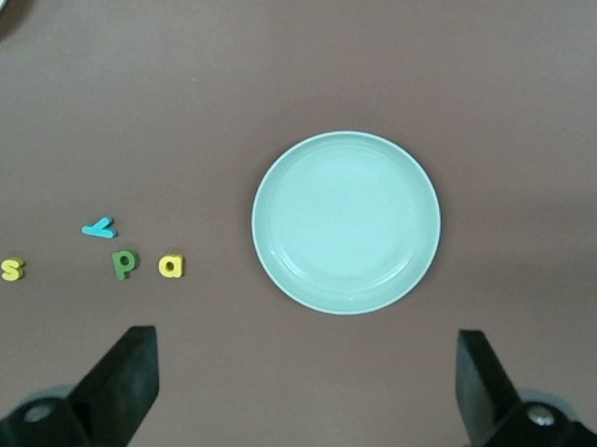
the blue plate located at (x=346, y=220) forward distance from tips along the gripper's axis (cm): 39
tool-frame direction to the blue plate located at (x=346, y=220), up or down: down
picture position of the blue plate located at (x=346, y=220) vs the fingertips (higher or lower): higher
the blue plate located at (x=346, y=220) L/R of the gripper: right
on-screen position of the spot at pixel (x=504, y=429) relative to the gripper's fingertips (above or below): below
